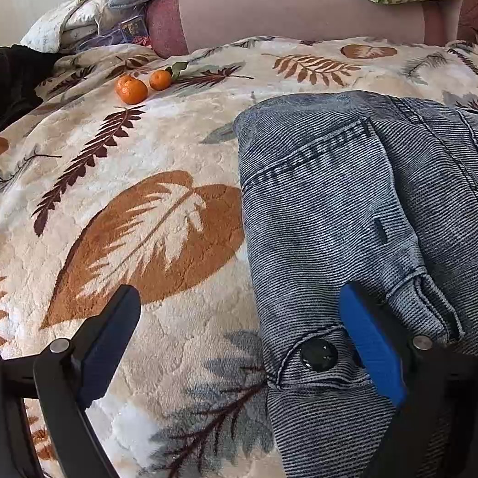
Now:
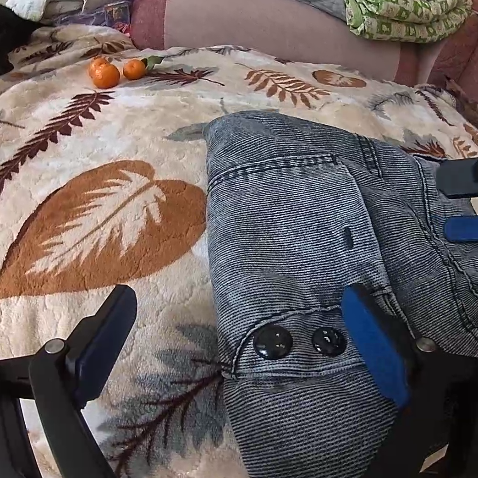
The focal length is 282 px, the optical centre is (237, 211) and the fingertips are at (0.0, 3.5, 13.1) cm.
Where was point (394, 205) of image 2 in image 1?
[433, 177]
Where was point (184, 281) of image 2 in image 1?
[230, 288]
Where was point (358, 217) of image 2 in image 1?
[388, 206]
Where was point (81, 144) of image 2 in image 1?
[118, 163]
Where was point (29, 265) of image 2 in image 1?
[78, 289]
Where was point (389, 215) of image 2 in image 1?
[428, 190]
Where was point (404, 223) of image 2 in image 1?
[449, 196]
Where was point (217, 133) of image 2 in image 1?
[244, 131]
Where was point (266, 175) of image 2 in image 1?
[294, 172]
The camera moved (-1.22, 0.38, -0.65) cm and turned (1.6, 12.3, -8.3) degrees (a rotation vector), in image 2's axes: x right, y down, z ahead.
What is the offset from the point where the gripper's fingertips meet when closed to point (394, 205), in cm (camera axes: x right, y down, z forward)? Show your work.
In image 1: (433, 177)
Lens distortion: too large to triangulate
Estimated depth: about 15.1 cm
Right of the camera: about 9.5 cm
Down from the camera: about -0.3 cm
From the fingertips = (right, down, depth) - fingertips = (9.5, -0.3, 15.1) - (0.0, 3.5, 13.1) = (9.5, -3.8, 2.0) cm
If I closed now, would that point be between the fingertips? no
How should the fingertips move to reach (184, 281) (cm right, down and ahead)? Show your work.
In image 1: (230, 288)
Lens distortion: small
Without the rotation = (230, 288) rotated by (-1.6, -12.3, 8.3) degrees = (156, 293)
Disparity in x = 156 - 184 = -28 px
Pixels from centre = 156 - 237 = -81 px
Depth = (focal length * move right - pixels from centre * move ahead) / disparity = (282 * (-1.22) - (-81) * (-0.65)) / (-28) = (-344.04 - 52.65) / (-28) = -396.69 / (-28) = 14.2 cm
Right of the camera: about -2.8 cm
Down from the camera: about 3.7 cm
From the fingertips = (right, down, depth) - fingertips = (-2.8, 3.7, 14.2) - (0.0, 3.5, 13.1) = (-2.8, 0.2, 1.1) cm
If I closed now, would that point be between the fingertips? maybe
